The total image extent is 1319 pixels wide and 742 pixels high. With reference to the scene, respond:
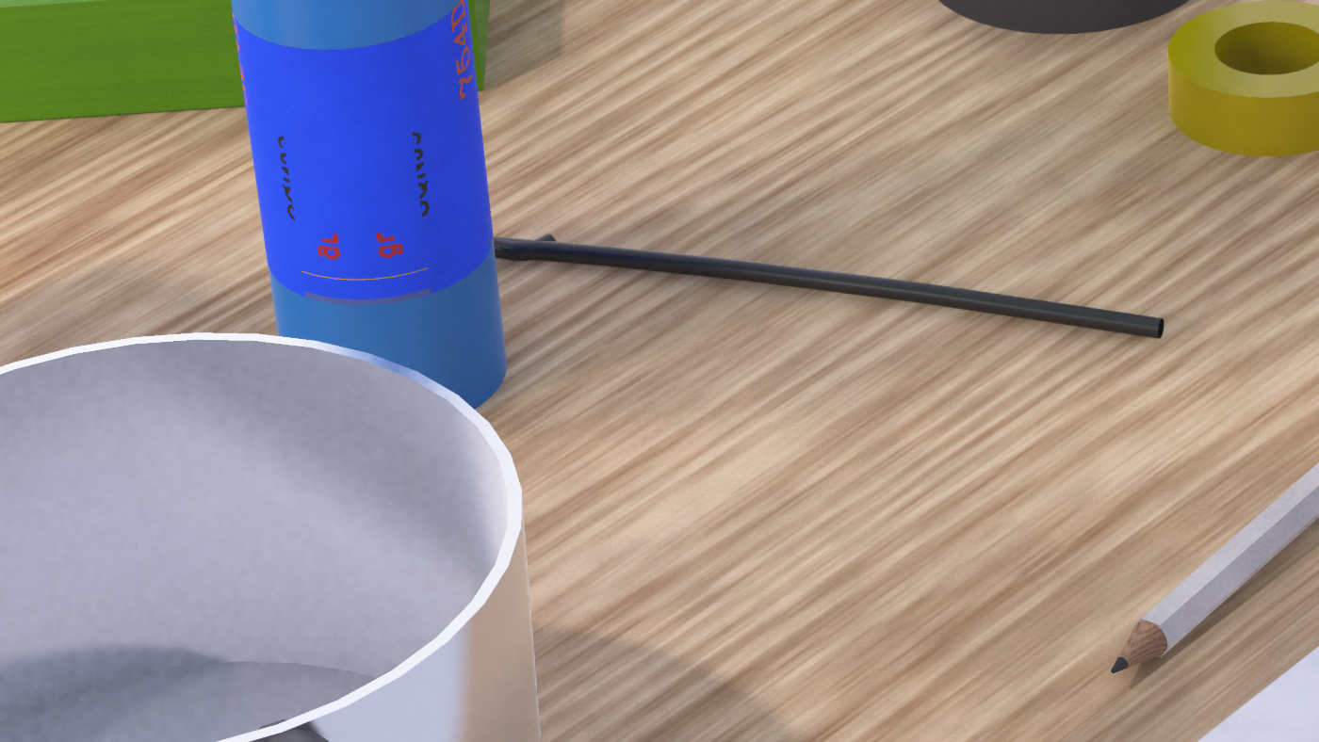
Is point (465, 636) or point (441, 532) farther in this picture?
point (441, 532)

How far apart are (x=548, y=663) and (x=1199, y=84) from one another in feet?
0.977

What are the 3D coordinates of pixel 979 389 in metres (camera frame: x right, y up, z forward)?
(0.084, -0.005, 1.234)

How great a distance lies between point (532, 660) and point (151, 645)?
13.4 centimetres

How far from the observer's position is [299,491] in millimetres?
1117

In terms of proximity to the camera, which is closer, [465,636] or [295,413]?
[465,636]

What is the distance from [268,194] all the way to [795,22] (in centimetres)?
25.4

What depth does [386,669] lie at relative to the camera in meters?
1.133

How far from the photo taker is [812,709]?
1119 mm

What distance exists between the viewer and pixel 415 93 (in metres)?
1.189

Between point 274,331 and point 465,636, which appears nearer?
point 465,636

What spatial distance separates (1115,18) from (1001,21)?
0.112 ft

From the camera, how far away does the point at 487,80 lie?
140.0 cm

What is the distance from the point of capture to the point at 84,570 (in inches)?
44.39

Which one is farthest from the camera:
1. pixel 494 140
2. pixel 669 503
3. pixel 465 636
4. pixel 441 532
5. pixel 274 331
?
pixel 494 140

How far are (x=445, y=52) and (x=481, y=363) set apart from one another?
3.70 inches

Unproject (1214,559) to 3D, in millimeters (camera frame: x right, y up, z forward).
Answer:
(135, -46, 1141)

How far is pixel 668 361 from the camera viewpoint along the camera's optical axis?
4.126 ft

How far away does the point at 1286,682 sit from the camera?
8.078 feet

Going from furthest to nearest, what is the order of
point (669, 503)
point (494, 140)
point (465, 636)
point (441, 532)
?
point (494, 140) → point (669, 503) → point (441, 532) → point (465, 636)

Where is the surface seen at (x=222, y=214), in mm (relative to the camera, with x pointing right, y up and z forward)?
(-125, 45, 1344)

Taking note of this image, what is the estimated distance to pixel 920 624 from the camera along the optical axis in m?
1.145

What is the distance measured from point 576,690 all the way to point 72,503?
0.129 meters
